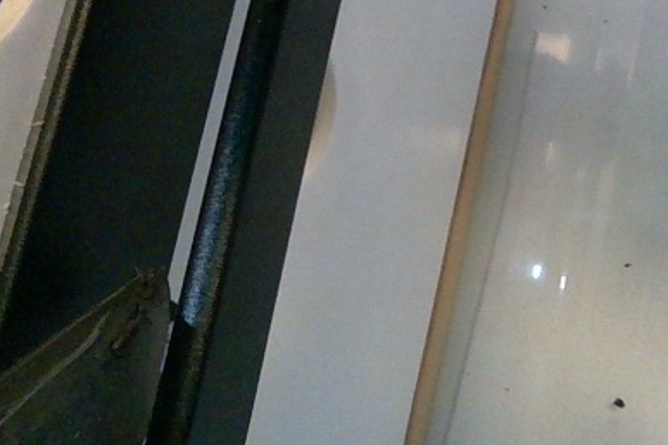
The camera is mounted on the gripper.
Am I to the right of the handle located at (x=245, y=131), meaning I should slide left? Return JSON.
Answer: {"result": true}
